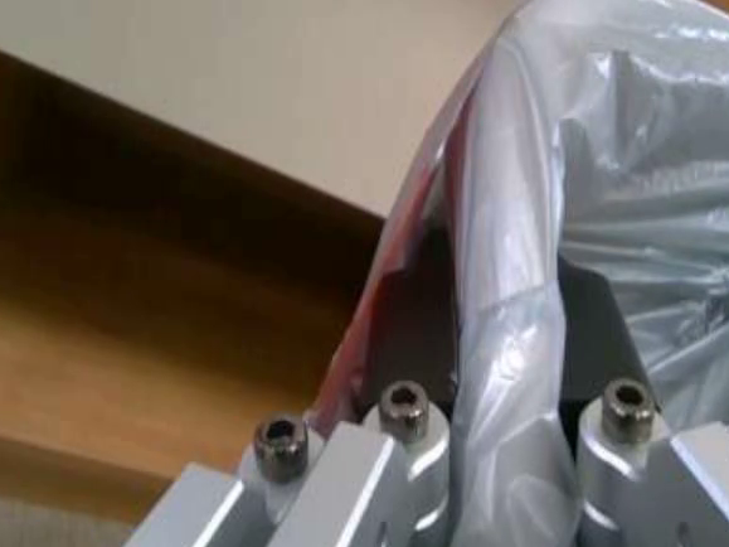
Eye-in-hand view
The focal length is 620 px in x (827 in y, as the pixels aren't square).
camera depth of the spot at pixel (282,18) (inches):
11.0
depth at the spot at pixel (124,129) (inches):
25.3
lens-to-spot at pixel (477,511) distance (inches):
3.6
